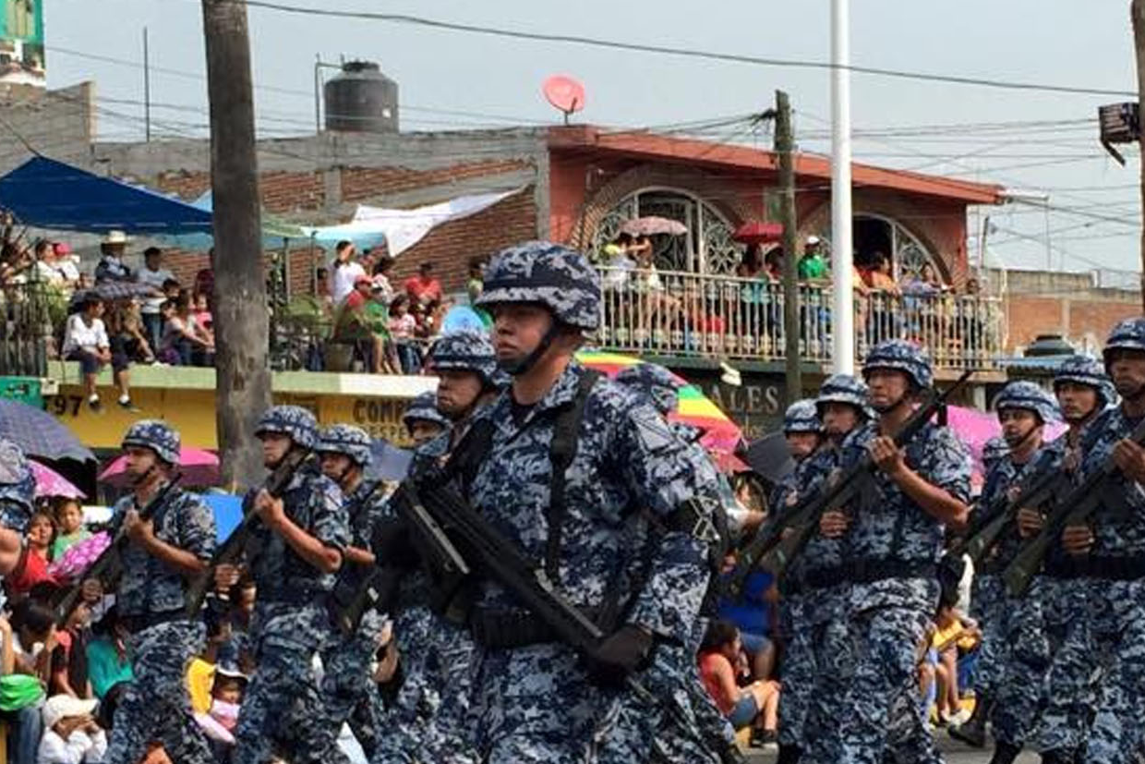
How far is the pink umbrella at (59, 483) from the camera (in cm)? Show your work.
Edges: (29, 464), (86, 497)
Physical size ≈ 38.2 cm
Size in the image = √((86 − 29)² + (497 − 464)²) = 66 px
Focal length ≈ 2660 px
Distance from the camera = focal length × physical size ÷ size in the image = 2660 × 38.2 ÷ 66 = 1539.6 cm
